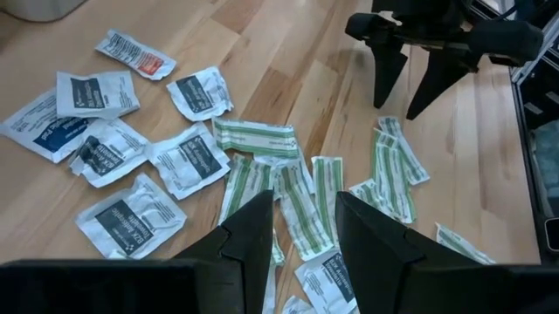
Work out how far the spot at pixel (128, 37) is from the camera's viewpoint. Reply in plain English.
The distance from the camera to the spot at pixel (128, 37) is 26.0 centimetres.
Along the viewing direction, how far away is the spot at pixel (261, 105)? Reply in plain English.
In camera coordinates, the spot at pixel (261, 105) has a depth of 28.9 centimetres.
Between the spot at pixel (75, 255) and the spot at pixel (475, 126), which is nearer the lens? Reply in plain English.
Between the spot at pixel (75, 255) and the spot at pixel (475, 126), the nearer to the camera turns out to be the spot at pixel (75, 255).
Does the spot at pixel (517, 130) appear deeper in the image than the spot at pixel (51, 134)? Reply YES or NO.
YES
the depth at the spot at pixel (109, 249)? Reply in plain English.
Along the camera's viewing axis, the spot at pixel (109, 249) is 18.6 centimetres out.
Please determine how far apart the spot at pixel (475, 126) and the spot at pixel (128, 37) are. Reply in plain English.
A straight line from the spot at pixel (475, 126) to the spot at pixel (128, 37) would be 46.5 centimetres long.
